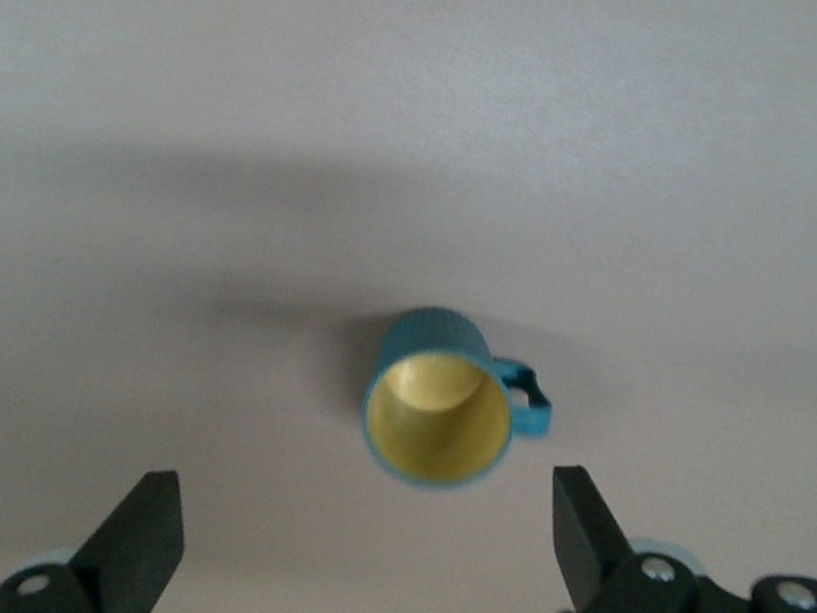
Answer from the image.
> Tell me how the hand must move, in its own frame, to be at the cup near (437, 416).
1.2 inches right / 3.4 inches down / 10.1 inches forward
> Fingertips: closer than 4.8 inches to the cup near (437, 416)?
no
